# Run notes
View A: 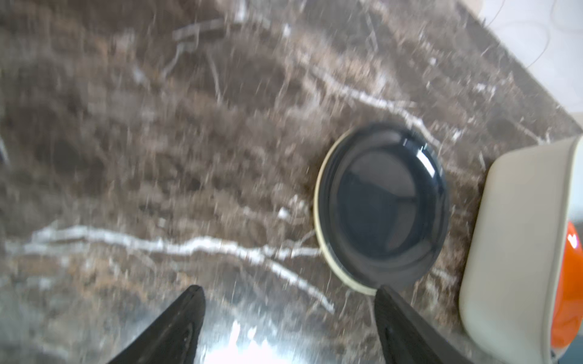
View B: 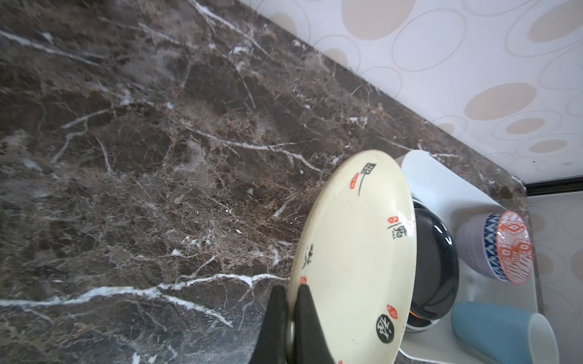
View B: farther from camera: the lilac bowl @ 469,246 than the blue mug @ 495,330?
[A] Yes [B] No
[A]
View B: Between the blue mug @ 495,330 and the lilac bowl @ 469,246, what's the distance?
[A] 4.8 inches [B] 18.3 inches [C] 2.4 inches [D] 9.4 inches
[A]
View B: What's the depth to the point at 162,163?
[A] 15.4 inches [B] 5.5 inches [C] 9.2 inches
[C]
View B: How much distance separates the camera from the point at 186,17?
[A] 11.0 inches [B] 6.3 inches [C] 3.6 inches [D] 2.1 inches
[A]
